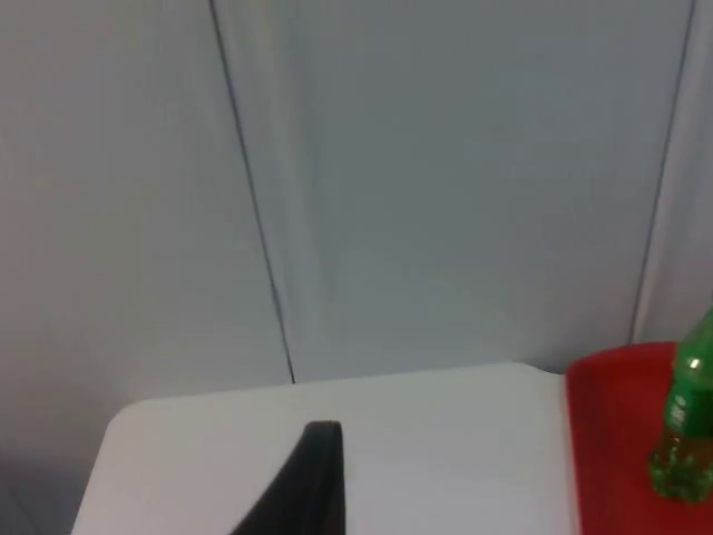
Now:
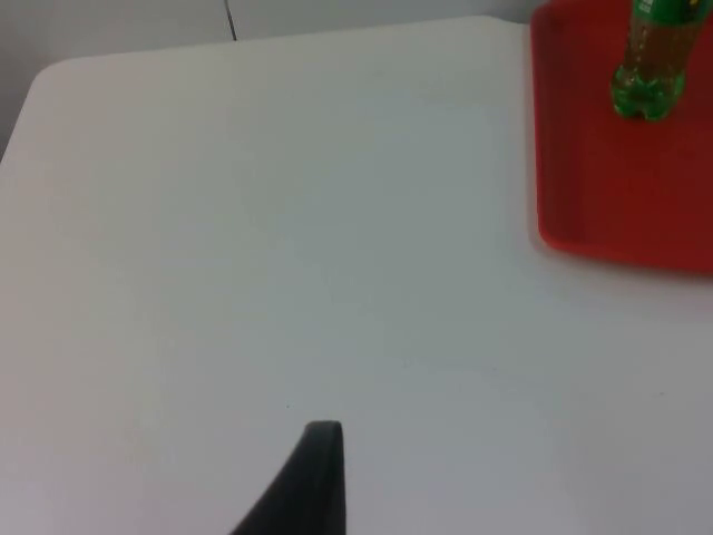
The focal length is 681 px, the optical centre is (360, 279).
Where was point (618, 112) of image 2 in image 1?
[657, 490]
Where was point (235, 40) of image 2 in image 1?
[293, 383]
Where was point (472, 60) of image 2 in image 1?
[513, 415]
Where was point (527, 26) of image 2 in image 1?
[563, 377]
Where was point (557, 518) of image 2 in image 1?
out of view
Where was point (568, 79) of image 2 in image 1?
[606, 444]
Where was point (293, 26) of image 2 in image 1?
[347, 370]
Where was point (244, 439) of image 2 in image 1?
out of view
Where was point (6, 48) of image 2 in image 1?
[88, 391]
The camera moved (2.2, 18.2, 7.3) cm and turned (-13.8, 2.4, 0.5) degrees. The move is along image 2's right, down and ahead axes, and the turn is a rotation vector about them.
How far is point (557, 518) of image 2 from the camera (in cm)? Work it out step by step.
Match in image 1: out of view, so can't triangulate
Depth ≈ 39.2 cm
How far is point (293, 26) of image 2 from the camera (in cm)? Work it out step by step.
Match in image 1: (347, 370)
Lens distortion: small
Without the rotation = (347, 370) rotated by (13.8, -2.4, -0.5) degrees = (318, 205)
Disparity in y = 205 − 26 = 179 px
Pixels from centre = 205 − 279 = -74 px
Depth = (focal length × move down − pixels from centre × move ahead) ÷ disparity = (681 × 18.2 − (-74) × 7.3) ÷ 179 = (12394.2 − (-540.2)) ÷ 179 = 12934.4 ÷ 179 = 72.3 cm
